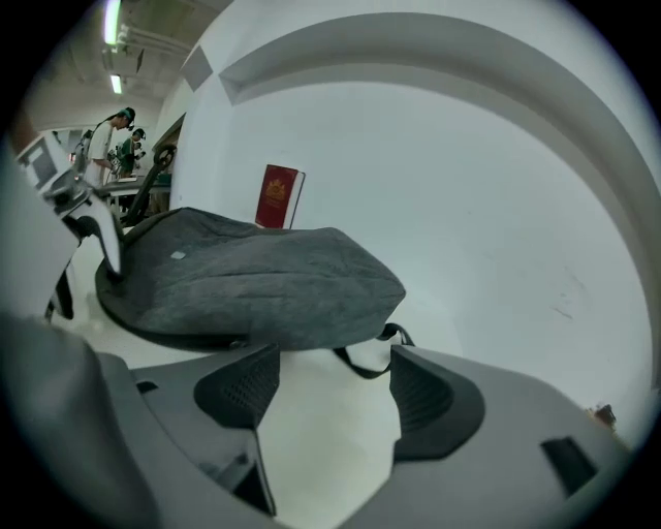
measured depth of the spot at pixel column 234, row 133: 58 cm
deeper of the spot at pixel column 390, row 181 and the spot at pixel column 343, row 181: the spot at pixel column 343, row 181
the spot at pixel column 261, row 135 camera range: 50 cm
closer to camera (the spot at pixel column 346, row 205 vs the spot at pixel column 474, row 222): the spot at pixel column 474, row 222
depth of the spot at pixel column 318, row 206: 47 cm
Euclidean distance the spot at pixel column 234, row 133 to the spot at pixel column 318, row 206: 68 cm
distance the spot at pixel column 343, row 181 to the spot at pixel column 261, row 135: 45 cm
